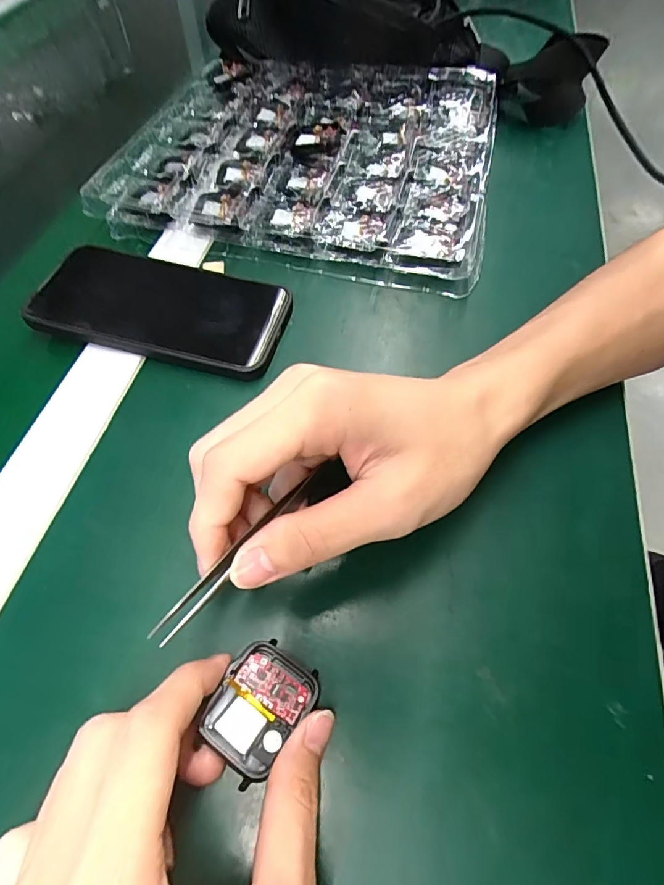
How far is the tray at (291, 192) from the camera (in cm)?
39.9
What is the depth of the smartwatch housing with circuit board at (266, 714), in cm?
19.0
